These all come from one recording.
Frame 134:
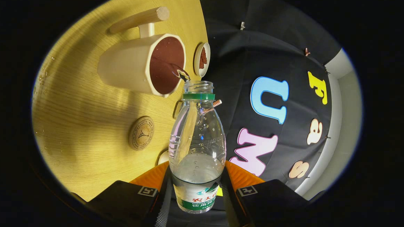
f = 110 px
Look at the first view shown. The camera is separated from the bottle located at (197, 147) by 9.5 centimeters.
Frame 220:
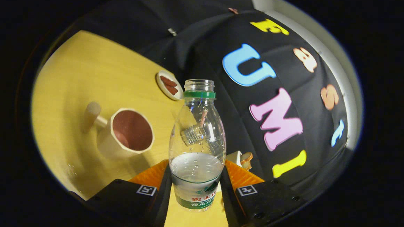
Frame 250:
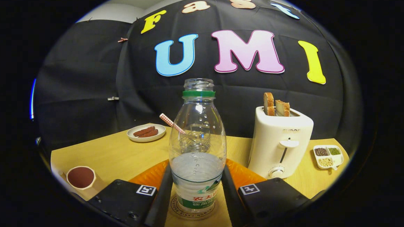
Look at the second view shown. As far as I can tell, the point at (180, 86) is 78.9 centimeters from the camera.
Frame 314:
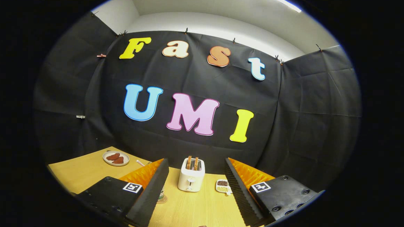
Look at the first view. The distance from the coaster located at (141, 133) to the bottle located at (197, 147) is 20.6 centimeters.
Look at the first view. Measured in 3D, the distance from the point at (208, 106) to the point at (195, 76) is 50.8 centimeters.
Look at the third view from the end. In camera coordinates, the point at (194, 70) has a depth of 75.2 centimeters.
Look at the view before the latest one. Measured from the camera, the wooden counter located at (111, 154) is 31.5 centimeters away.
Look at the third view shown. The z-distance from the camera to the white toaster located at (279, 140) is 16.0 centimeters.
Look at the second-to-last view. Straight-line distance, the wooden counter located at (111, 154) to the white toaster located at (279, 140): 53.5 centimeters.
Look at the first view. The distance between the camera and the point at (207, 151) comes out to 9.6 centimeters.
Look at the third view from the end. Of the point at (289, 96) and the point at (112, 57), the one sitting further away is the point at (289, 96).
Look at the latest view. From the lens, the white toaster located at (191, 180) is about 45.8 centimeters away.
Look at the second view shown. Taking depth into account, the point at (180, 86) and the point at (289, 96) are 74.0 centimeters apart.
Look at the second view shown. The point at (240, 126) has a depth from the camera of 63.2 centimeters.
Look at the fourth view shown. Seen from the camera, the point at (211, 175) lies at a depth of 69.6 centimeters.
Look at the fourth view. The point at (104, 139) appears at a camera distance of 76.1 centimeters.
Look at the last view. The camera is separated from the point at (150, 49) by 80.1 centimeters.
